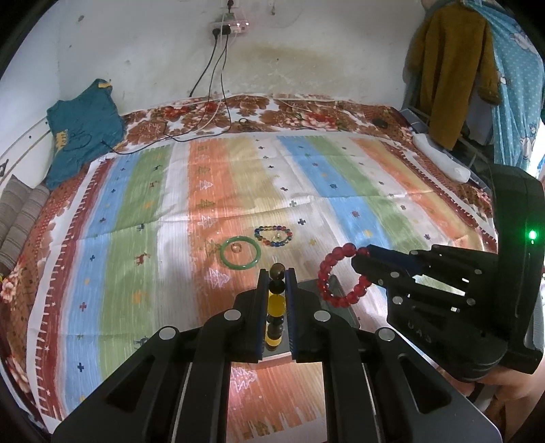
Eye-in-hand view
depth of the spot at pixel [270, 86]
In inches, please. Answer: About 36.0in from the camera.
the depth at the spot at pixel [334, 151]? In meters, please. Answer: It's 0.714m away.
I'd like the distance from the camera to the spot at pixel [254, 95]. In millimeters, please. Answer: I'd say 907mm.
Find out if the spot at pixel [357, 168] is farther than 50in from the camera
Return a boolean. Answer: false
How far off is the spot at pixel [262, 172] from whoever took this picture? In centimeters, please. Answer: Around 55.6cm.
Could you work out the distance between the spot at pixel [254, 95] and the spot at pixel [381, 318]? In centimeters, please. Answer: Close to 105.3cm.
